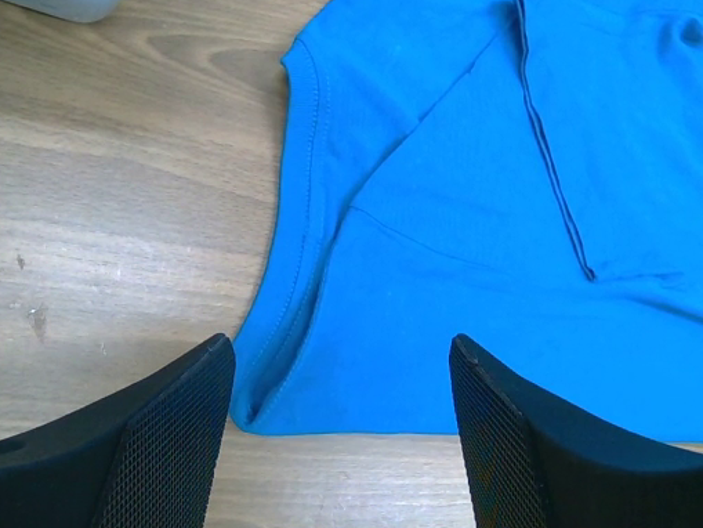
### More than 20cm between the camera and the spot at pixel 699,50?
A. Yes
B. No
A.

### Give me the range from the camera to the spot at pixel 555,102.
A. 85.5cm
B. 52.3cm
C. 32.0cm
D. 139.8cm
C.

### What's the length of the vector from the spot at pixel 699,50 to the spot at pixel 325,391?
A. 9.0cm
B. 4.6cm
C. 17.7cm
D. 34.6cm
D.

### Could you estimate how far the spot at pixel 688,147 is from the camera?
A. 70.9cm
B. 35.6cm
B.

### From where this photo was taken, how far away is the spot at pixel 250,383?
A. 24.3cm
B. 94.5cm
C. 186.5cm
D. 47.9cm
A.

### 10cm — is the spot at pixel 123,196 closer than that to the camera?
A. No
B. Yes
A.

